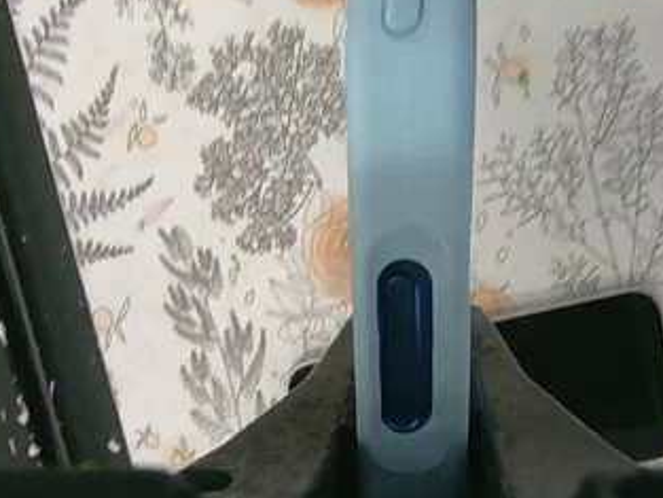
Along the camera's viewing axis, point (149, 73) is 315 millimeters out.
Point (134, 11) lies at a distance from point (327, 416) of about 251 millimeters.
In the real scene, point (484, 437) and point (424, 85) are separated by 38 millimeters, point to point.
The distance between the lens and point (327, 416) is 95 millimeters.
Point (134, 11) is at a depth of 311 millimeters.
